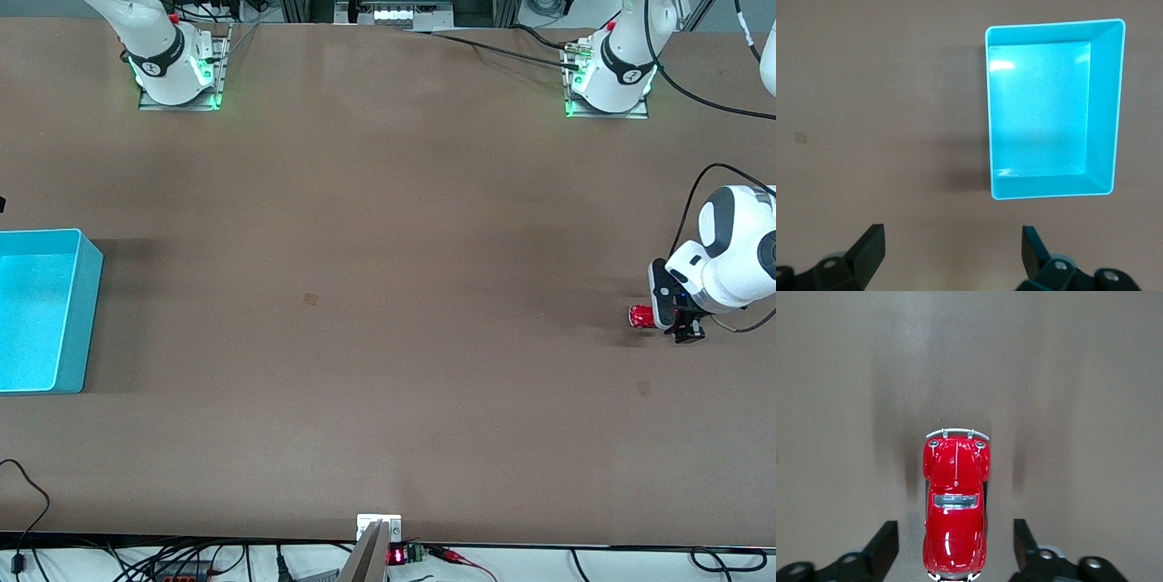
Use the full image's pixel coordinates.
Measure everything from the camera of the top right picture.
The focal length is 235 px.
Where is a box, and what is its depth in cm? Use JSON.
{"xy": [1105, 108], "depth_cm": 45.8}
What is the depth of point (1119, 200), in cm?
56.3
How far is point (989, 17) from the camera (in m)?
0.49
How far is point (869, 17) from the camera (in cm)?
49.3
